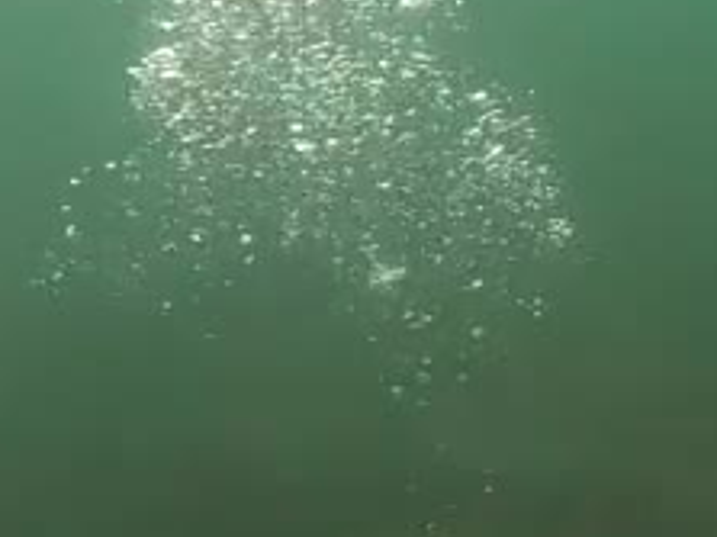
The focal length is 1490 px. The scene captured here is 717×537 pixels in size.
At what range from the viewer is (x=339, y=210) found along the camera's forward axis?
4.57 metres

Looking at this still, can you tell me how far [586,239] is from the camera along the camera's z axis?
4492 mm

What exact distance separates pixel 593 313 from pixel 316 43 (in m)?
1.46

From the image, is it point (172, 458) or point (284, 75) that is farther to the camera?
point (284, 75)

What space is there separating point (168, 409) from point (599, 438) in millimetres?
1202

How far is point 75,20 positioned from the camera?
5.30 meters

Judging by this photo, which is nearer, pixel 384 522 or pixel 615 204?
pixel 384 522

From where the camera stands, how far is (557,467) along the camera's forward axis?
12.7 feet

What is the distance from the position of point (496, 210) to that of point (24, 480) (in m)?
1.57

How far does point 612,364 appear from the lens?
13.6 ft

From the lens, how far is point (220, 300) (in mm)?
4390

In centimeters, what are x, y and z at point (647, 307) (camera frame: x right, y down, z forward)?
(85, 11, 430)

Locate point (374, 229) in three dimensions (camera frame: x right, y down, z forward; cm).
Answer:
(5, -12, 448)

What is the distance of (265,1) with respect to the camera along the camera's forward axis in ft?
17.2

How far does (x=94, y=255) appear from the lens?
4.52 m

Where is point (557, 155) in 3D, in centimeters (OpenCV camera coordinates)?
(64, -36, 476)

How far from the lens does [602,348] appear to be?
4.17 m

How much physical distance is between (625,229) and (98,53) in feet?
6.29

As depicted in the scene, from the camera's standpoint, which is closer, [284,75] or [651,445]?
[651,445]

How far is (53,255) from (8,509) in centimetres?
83

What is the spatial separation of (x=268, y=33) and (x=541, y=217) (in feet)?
4.03
